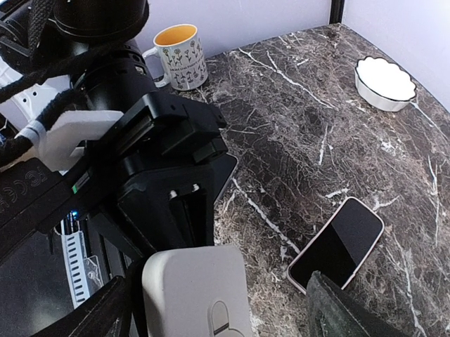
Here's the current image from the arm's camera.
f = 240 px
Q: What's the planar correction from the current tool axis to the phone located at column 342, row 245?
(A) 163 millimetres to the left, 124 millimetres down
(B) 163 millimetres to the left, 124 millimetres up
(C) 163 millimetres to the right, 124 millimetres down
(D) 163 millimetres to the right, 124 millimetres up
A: C
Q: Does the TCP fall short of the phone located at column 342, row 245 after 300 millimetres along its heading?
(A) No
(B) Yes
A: A
